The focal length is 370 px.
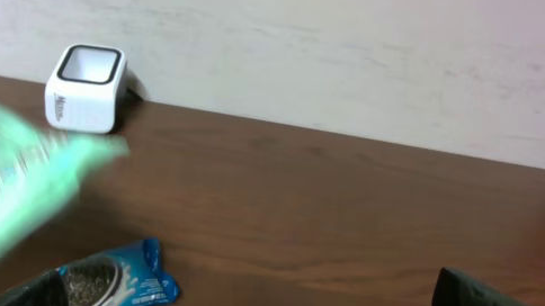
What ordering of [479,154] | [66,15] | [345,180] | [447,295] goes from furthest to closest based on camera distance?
[479,154] > [66,15] > [345,180] > [447,295]

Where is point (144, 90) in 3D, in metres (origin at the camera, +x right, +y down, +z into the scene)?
(-0.211, -0.103, 0.593)

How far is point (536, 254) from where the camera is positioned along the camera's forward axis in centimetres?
42.7

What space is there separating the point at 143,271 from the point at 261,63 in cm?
39.8

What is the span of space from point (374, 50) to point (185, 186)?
354 mm

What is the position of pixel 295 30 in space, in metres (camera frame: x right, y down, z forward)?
(0.033, -0.181, 0.555)

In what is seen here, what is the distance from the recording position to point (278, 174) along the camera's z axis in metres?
0.472

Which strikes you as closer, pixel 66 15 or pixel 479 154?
pixel 66 15

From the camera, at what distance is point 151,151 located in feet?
1.519

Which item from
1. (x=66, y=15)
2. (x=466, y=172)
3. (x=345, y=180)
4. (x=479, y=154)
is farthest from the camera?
(x=479, y=154)

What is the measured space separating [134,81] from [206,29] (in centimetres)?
14.7

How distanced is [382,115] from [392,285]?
0.341 metres

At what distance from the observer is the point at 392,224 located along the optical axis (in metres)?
0.424

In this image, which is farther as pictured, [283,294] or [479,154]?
[479,154]

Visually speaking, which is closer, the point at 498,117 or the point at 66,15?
the point at 66,15

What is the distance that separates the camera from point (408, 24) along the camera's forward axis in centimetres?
55.4

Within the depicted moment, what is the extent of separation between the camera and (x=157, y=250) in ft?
0.933

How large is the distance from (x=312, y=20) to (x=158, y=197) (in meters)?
0.344

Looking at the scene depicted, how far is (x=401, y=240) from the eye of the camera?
402 millimetres

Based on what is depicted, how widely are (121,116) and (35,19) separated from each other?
204mm

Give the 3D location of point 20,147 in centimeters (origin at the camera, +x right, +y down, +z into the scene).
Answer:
(-11.7, -0.3, 16.1)

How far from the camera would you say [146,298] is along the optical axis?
9.94 inches

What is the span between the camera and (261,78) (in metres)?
0.587
